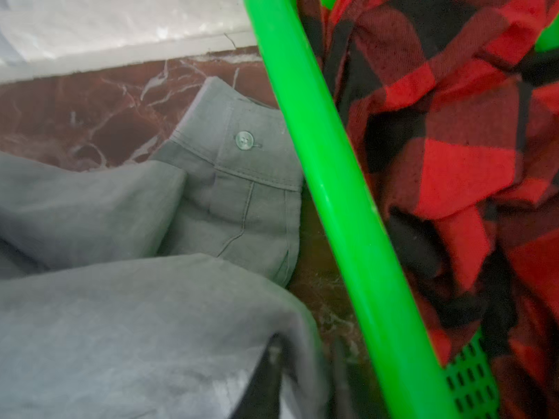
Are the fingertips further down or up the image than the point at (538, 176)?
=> Down.
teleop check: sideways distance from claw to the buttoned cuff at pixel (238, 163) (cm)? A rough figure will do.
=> 4 left
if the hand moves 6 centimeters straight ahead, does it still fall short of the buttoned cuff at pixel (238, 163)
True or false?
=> True.
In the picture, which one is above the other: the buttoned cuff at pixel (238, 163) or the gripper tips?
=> The buttoned cuff at pixel (238, 163).
